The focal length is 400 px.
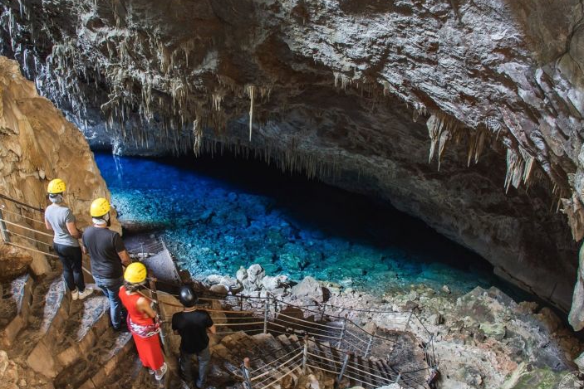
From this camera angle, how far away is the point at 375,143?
1181 centimetres

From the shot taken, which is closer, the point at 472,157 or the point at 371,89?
the point at 371,89

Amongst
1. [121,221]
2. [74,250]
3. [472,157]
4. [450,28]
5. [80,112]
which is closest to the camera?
[74,250]

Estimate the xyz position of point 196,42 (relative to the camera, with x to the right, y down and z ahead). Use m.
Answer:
(-1.98, -3.14, 8.14)

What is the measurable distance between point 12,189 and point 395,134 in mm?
8697

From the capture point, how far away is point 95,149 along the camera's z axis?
20.2 metres

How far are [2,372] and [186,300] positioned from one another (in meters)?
1.51

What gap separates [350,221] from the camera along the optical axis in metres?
14.2

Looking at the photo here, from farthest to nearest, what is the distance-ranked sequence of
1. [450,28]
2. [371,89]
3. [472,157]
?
[472,157] → [371,89] → [450,28]

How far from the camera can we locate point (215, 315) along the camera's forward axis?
22.1 feet

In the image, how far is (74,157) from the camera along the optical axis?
711 centimetres

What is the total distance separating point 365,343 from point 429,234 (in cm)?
705

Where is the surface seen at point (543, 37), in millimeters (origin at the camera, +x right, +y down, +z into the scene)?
(2720, -1698, 4402)

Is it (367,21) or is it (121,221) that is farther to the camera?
(121,221)

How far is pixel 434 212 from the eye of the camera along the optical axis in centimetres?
1336

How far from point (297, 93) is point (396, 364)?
6474mm

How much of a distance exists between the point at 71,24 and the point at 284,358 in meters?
9.50

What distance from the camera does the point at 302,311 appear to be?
8.08 meters

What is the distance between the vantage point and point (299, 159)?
15.2 meters

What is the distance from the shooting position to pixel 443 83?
6134mm

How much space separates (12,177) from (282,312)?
16.6 feet

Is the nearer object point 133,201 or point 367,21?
point 367,21

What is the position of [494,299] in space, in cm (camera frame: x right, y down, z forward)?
(438, 229, 872)
